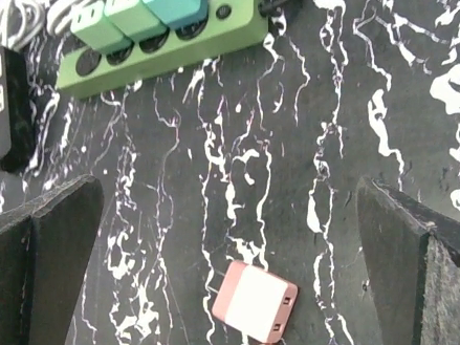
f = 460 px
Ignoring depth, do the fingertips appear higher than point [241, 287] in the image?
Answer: Yes.
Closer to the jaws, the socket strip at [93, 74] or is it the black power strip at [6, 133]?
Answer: The socket strip.
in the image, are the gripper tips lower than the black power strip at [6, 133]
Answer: Yes.
